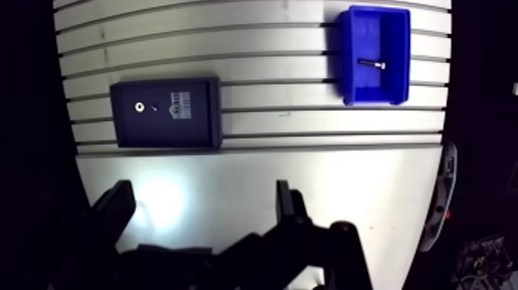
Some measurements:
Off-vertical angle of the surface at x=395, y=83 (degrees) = 6
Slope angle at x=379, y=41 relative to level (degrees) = 5
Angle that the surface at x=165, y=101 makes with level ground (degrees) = 1
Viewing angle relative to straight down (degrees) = 20
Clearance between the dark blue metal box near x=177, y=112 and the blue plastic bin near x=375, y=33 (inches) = 8.2
